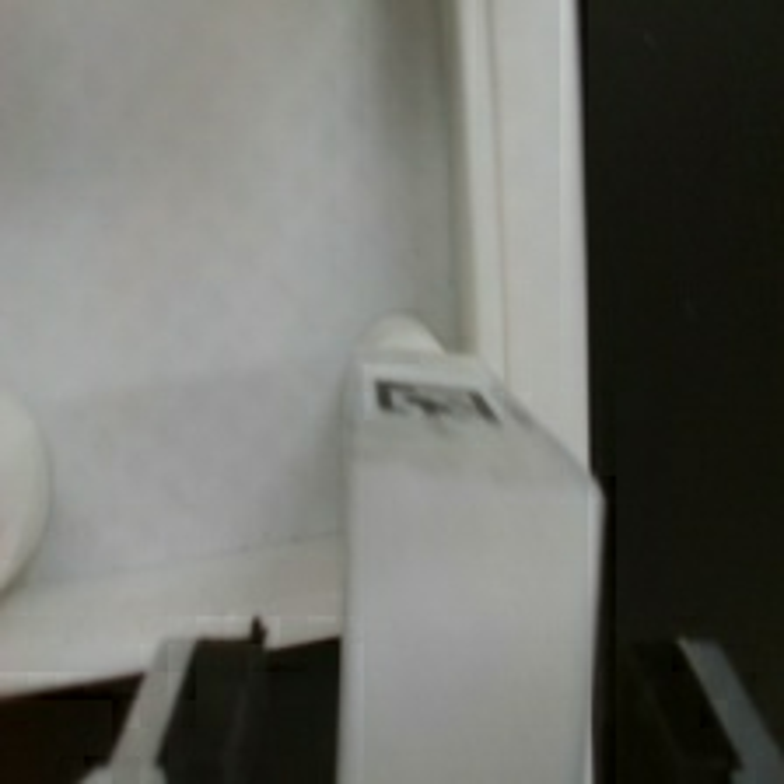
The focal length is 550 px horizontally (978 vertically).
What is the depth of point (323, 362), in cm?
15.9
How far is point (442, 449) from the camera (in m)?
0.077
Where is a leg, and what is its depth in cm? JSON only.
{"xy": [474, 561], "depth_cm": 7.3}
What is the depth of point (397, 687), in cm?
7.3
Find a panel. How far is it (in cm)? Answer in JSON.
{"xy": [211, 281], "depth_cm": 15.3}
